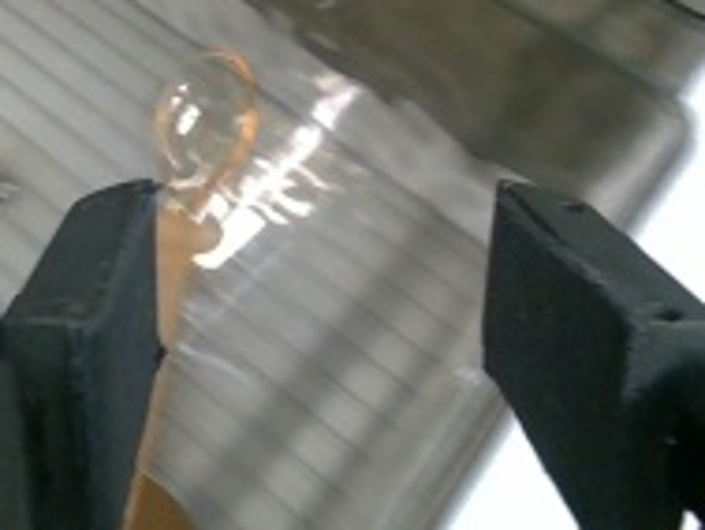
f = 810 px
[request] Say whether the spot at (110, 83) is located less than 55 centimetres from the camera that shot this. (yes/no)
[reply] yes
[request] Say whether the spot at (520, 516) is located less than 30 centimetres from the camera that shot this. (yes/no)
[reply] yes
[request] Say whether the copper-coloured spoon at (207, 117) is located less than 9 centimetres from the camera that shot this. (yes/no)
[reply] no
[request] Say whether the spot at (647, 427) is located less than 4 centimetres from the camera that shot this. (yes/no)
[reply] no
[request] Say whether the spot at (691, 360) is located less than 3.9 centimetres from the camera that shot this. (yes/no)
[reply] no
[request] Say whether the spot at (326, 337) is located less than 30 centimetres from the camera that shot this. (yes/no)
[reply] yes
